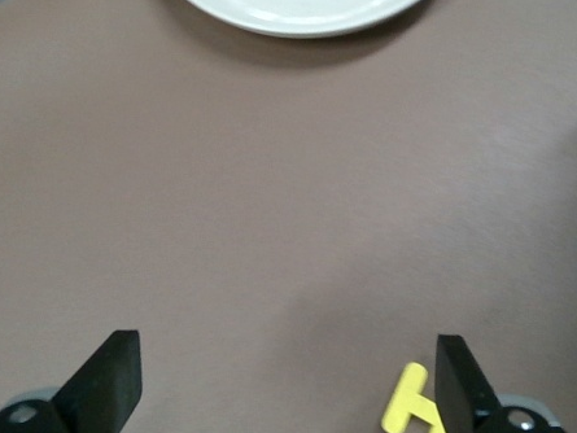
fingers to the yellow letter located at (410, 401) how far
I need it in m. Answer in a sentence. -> The gap is 0.084 meters.
